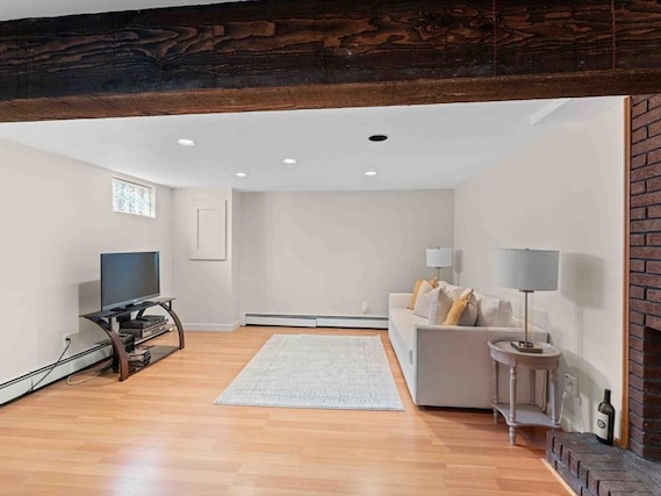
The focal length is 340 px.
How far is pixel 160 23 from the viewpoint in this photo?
110 centimetres

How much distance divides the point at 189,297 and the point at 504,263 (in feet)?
14.7

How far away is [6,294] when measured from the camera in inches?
109

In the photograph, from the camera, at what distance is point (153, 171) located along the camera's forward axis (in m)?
3.94

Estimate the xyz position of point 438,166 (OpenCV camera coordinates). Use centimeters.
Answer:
(118, -89, 370)

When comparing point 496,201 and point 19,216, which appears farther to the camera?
point 496,201

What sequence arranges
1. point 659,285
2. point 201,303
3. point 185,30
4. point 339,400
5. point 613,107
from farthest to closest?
point 201,303 → point 339,400 → point 613,107 → point 659,285 → point 185,30

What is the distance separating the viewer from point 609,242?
208cm

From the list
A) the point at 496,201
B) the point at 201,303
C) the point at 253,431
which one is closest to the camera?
the point at 253,431

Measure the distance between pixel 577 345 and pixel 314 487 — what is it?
6.47 ft

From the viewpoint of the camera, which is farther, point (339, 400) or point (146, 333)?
point (146, 333)

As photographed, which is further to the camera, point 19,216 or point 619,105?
point 19,216

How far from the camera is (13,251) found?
2.83m

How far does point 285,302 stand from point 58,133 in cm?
365

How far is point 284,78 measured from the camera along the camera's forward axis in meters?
1.03

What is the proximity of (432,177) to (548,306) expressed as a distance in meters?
2.10

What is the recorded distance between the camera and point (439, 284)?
14.5 ft

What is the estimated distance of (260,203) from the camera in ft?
18.0

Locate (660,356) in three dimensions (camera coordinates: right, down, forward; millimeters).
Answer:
(1745, 572, 1801)

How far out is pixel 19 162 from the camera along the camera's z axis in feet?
9.50

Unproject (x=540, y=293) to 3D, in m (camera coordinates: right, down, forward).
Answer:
(1.78, 0.39, 2.87)

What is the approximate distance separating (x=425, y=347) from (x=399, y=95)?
2147 millimetres

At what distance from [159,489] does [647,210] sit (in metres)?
3.04
